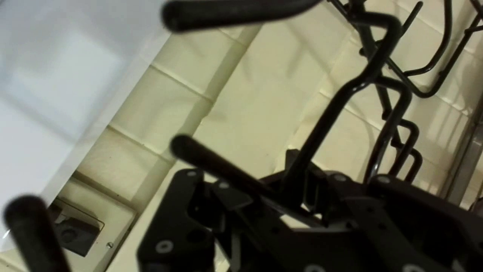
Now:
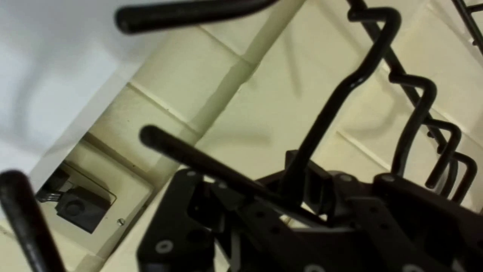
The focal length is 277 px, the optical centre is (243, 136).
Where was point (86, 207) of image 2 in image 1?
[79, 234]
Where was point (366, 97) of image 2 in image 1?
[310, 117]
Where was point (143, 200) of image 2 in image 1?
[128, 224]
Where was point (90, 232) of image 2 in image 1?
[83, 255]
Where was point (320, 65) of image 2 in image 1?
[268, 95]
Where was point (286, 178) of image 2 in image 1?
on the gripper
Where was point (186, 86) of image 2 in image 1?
[157, 123]
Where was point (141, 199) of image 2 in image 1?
[126, 223]
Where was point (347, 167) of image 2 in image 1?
hidden
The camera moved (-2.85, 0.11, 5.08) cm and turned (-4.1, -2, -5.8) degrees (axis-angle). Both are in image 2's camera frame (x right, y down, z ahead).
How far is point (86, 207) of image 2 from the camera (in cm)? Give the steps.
Match in image 1: (79, 234)
Lens distortion: small
Without the rotation = (79, 234) rotated by (4.1, 2, 5.8) degrees = (87, 195)
Parallax in y = 195 - 207 = -12 px
Pixels from centre = 195 - 136 = 59 px
Depth = (focal length * move down - pixels from centre * move ahead) / parallax = (277 * 0.11 - 59 * 5.08) / (-12) = (30.47 - 299.72) / (-12) = -269.25 / (-12) = 22.4 cm
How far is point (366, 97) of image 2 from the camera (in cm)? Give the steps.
Match in image 1: (310, 117)
Lens distortion: small
Without the rotation = (310, 117) rotated by (4.1, 2, 5.8) degrees = (323, 104)
Parallax in x = 323 - 366 = -43 px
Pixels from centre = 323 - 243 = 80 px
Depth = (focal length * move right - pixels from centre * move ahead) / parallax = (277 * (-2.85) - 80 * 5.08) / (-43) = (-789.45 - 406.4) / (-43) = -1195.85 / (-43) = 27.8 cm
